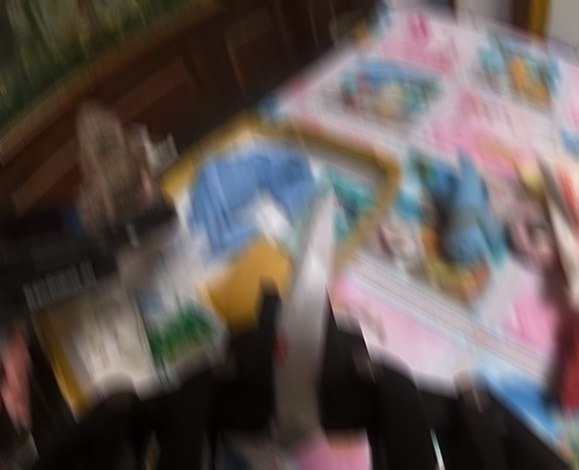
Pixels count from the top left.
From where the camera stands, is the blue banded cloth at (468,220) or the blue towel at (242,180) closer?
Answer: the blue banded cloth
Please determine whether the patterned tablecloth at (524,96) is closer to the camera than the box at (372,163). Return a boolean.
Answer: false
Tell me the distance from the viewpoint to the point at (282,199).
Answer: 30.4 centimetres
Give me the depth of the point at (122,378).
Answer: 21.3 centimetres
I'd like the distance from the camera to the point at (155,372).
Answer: 21.9 centimetres
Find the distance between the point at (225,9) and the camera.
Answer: 96.5 centimetres
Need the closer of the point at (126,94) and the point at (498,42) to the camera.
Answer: the point at (498,42)
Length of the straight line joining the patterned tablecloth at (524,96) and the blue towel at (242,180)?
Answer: 36.7 centimetres
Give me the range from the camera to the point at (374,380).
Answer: 7.6 centimetres
